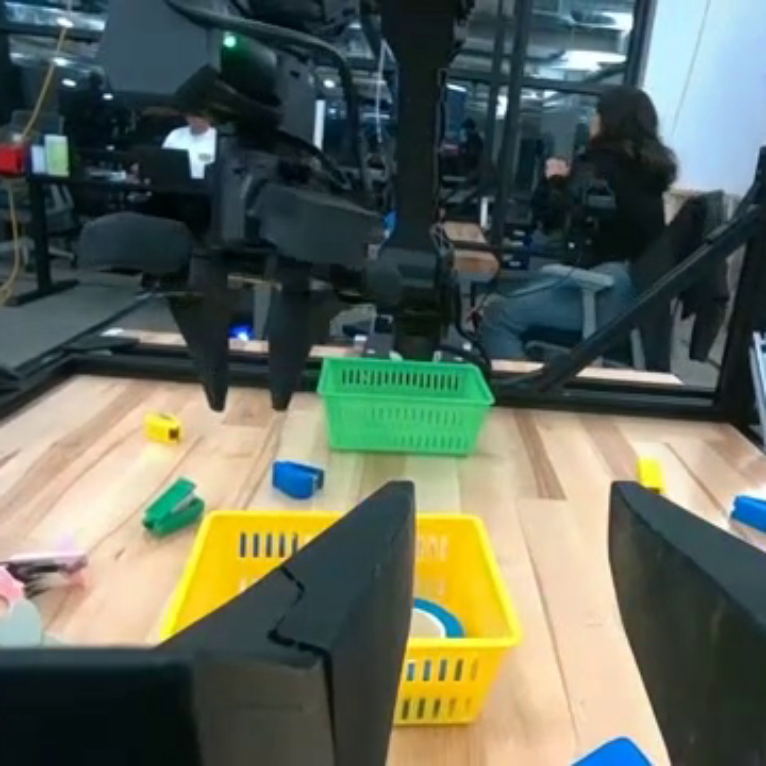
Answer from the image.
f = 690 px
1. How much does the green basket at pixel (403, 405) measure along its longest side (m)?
I'd put the green basket at pixel (403, 405) at 0.144 m.
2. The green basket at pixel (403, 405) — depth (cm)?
It's about 59.6 cm away.
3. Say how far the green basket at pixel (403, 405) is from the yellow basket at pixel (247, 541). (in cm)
Best guess: 23.9 cm.
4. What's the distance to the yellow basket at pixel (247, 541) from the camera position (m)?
The camera is 0.378 m from the yellow basket at pixel (247, 541).
